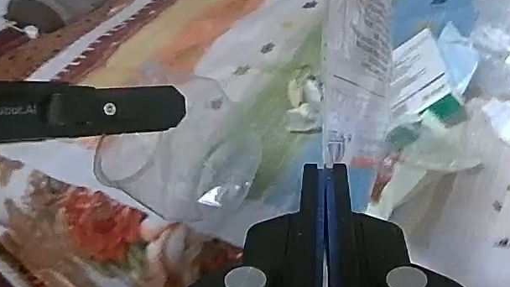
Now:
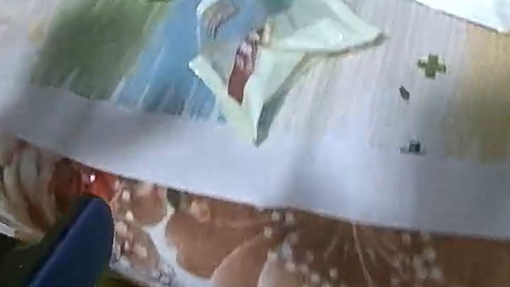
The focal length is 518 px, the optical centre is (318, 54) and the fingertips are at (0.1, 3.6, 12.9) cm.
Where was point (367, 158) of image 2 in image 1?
[467, 249]
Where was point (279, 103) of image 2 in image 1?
[404, 207]
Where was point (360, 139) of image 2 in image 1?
[462, 236]
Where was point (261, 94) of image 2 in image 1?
[393, 197]
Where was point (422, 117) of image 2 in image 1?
[509, 222]
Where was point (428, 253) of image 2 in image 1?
out of view
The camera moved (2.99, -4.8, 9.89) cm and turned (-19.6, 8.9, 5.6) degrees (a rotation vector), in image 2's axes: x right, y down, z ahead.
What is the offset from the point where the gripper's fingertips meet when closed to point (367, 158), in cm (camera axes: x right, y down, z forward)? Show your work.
In image 1: (467, 249)
Lens distortion: too large to triangulate
Depth: about 26.5 cm
Right of the camera = (x - centre x) * depth / focal length = (367 - 318) * 26.5 / 518 = 2.5 cm
Down from the camera = (y - centre y) * depth / focal length = (158 - 54) * 26.5 / 518 = 5.3 cm
Offset = (right, down, depth) - fingertips = (2.5, 5.3, 26.5) - (0.1, 3.6, 12.9) = (2.4, 1.7, 13.6) cm
Between the fingers? no
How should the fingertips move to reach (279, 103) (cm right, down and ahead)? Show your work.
In image 1: (404, 207)
Lens distortion: too large to triangulate
Depth: about 29.9 cm
Right of the camera = (x - centre x) * depth / focal length = (279 - 318) * 29.9 / 518 = -2.3 cm
Down from the camera = (y - centre y) * depth / focal length = (103 - 54) * 29.9 / 518 = 2.8 cm
Offset = (right, down, depth) - fingertips = (-2.3, 2.8, 29.9) - (0.1, 3.6, 12.9) = (-2.4, -0.8, 17.0) cm
Between the fingers? no
